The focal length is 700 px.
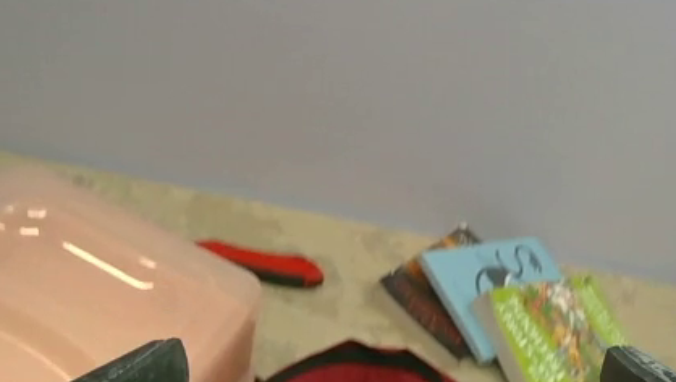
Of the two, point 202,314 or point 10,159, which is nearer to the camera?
point 202,314

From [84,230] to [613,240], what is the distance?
759 mm

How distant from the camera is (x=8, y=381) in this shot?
1.179 ft

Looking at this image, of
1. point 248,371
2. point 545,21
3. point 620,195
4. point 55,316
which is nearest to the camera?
point 55,316

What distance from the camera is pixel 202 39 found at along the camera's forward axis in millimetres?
761

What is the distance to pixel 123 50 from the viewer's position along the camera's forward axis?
765 mm

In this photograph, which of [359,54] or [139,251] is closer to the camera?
[139,251]

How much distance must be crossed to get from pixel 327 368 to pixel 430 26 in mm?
388

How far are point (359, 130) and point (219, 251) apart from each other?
0.216m

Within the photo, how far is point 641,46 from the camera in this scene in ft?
2.594

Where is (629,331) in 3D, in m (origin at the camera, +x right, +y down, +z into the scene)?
(0.397, 0.190, 0.897)

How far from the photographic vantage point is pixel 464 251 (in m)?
0.859

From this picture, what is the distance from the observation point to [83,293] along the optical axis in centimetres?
41.1

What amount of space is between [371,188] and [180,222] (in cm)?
23.3

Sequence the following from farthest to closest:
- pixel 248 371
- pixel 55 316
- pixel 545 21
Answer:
1. pixel 545 21
2. pixel 248 371
3. pixel 55 316

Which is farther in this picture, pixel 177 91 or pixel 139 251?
pixel 177 91

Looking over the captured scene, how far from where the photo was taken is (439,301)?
31.17 inches

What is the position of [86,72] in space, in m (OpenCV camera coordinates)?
(-0.259, -0.122, 0.776)

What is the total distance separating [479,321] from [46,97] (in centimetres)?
52.7

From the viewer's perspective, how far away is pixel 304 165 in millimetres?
858

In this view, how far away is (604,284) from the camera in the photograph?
96.9 centimetres

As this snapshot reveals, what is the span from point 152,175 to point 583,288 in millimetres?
544

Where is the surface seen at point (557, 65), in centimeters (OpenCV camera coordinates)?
(25.7, -14.6, 80.0)
